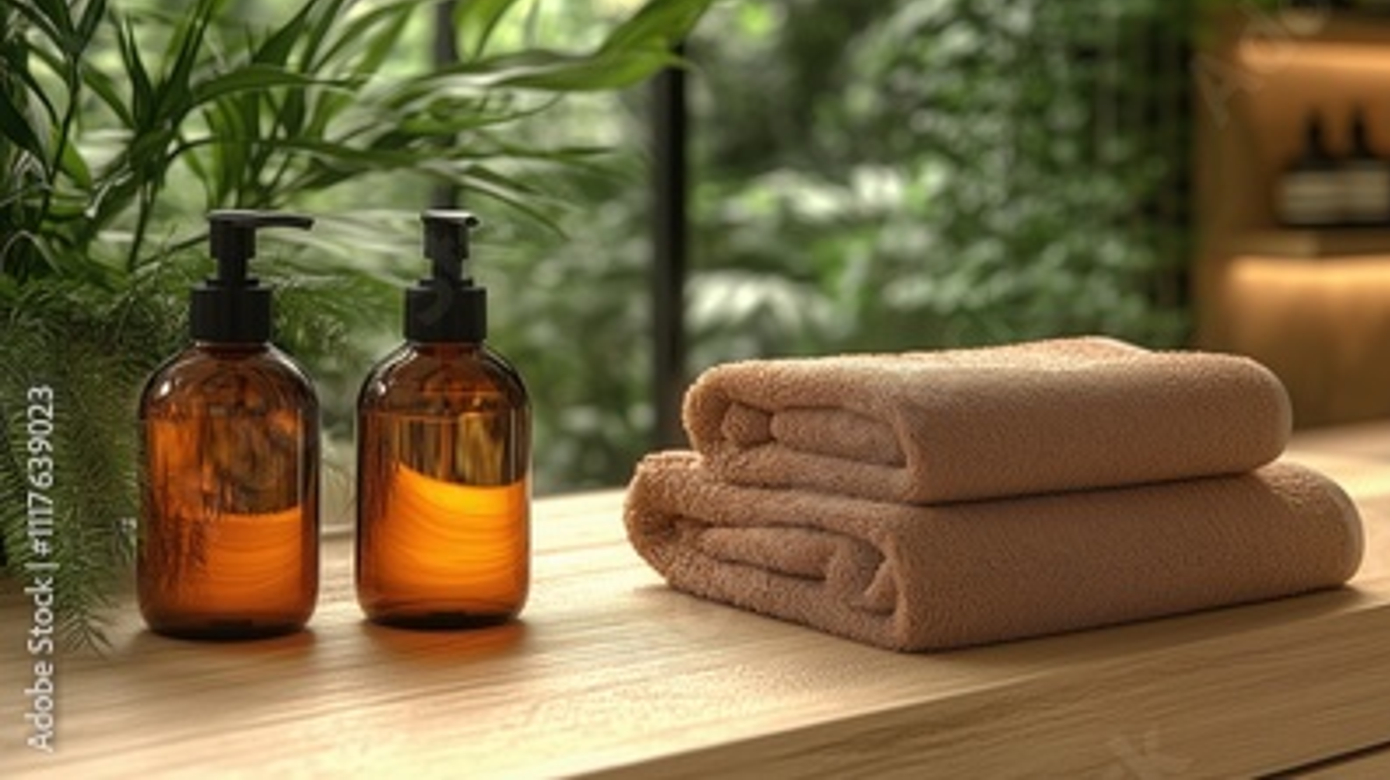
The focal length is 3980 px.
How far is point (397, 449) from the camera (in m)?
1.684
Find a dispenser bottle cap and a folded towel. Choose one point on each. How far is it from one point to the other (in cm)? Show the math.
Dispenser bottle cap: at (446, 285), depth ≈ 171.6 cm
Folded towel: at (992, 550), depth ≈ 168.3 cm
Offset across the image ≈ 26.1 cm
Depth offset = 171.6 - 168.3 = 3.3 cm
Total distance = √(offset across the image² + depth offset²) = √(26.1² + 3.3²) = 26.3 cm
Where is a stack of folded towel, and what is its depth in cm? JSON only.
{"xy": [992, 494], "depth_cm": 170.4}
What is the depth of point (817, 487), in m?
1.740
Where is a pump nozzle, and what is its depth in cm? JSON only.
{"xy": [232, 281], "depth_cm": 168.3}
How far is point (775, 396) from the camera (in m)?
1.765
